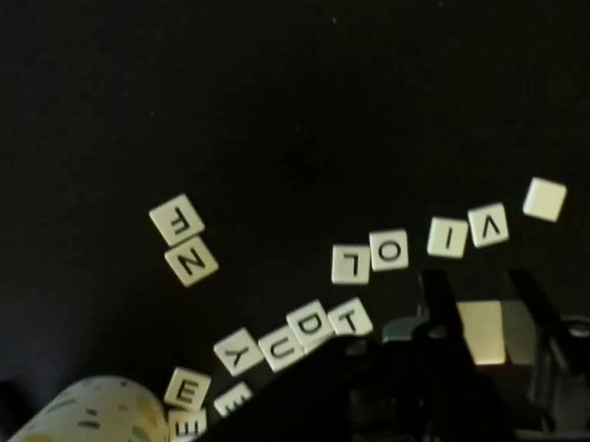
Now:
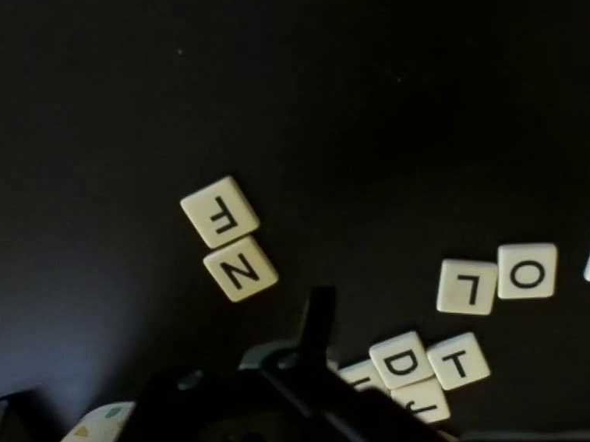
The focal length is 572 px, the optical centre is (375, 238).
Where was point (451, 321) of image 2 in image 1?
[343, 290]
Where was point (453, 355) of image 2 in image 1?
[346, 314]
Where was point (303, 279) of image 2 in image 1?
[236, 266]
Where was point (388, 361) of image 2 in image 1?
[300, 323]
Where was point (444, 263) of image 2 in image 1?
[334, 246]
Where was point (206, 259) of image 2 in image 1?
[166, 254]
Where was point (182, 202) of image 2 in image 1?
[151, 213]
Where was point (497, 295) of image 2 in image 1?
[371, 267]
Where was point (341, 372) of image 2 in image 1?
[266, 335]
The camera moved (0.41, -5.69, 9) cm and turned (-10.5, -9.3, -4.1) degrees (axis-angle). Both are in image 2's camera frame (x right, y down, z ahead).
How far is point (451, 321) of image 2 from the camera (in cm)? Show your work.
Match in image 1: (343, 290)
Lens distortion: small
Without the rotation = (343, 290) rotated by (10.5, 9.3, 4.1) degrees = (436, 186)
Shift in y = 186 - 321 = -135 px
Pixels from centre = 186 - 238 = -52 px
Depth = (focal length * move down - pixels from centre * move ahead) / shift = (572 * (-5.69) - (-52) * 9) / (-135) = (-3254.68 - (-468)) / (-135) = -2786.68 / (-135) = 20.6 cm
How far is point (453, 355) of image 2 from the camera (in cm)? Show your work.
Match in image 1: (346, 314)
Lens distortion: small
Without the rotation = (346, 314) rotated by (10.5, 9.3, 4.1) degrees = (438, 210)
Shift in y = 210 - 355 = -145 px
Pixels from centre = 210 - 238 = -28 px
Depth = (focal length * move down - pixels from centre * move ahead) / shift = (572 * (-5.69) - (-28) * 9) / (-145) = (-3254.68 - (-252)) / (-145) = -3002.68 / (-145) = 20.7 cm
